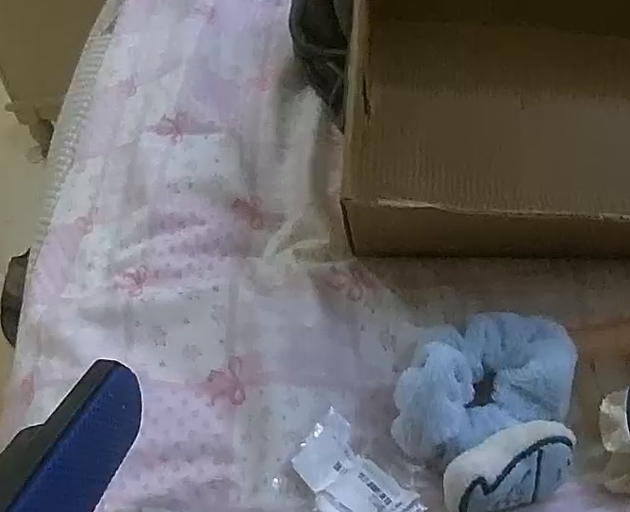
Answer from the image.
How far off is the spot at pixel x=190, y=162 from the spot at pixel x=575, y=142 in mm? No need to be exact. ~256 mm
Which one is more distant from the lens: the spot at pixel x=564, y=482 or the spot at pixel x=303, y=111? the spot at pixel x=303, y=111
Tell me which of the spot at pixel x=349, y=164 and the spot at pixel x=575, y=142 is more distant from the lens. the spot at pixel x=575, y=142
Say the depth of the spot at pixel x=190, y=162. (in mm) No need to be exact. ~374 mm
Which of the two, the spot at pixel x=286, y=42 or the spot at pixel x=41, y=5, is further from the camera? the spot at pixel x=41, y=5
